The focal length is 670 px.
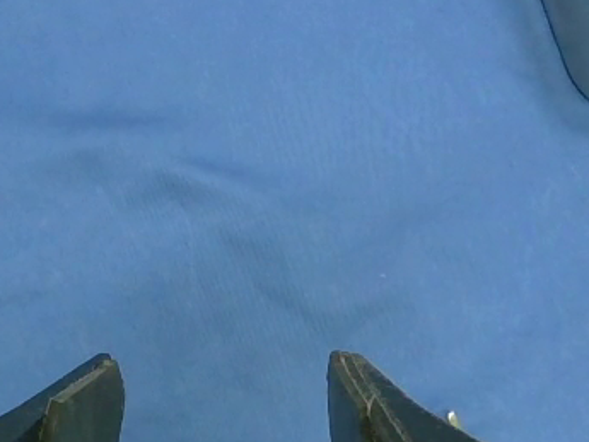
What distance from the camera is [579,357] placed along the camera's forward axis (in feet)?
1.02

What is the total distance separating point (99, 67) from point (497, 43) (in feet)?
0.61

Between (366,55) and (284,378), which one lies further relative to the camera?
(366,55)

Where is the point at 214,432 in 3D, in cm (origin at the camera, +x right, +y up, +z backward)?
(-3.2, -8.5, -26.1)

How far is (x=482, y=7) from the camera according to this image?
332 mm

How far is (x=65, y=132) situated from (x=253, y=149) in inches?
3.03

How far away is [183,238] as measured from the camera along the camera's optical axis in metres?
0.27

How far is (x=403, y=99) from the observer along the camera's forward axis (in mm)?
312

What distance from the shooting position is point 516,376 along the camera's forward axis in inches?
11.84

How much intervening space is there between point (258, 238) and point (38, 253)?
0.09 meters

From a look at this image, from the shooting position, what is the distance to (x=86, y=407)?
0.11 metres

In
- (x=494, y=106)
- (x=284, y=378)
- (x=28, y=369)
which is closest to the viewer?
(x=28, y=369)

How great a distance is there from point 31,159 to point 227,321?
101mm

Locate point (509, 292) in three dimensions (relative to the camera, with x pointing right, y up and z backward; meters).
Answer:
(0.097, -0.033, -0.308)

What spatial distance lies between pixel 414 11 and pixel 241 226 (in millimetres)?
132

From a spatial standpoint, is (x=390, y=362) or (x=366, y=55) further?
(x=366, y=55)

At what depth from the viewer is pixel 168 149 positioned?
0.28m

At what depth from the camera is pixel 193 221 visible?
0.901 ft

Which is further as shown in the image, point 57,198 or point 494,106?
point 494,106

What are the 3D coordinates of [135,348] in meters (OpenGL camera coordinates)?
(-0.063, -0.051, -0.259)

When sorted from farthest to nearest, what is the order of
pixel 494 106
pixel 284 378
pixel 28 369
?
1. pixel 494 106
2. pixel 284 378
3. pixel 28 369

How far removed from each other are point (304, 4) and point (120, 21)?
0.267ft

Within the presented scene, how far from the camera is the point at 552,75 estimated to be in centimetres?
33.6
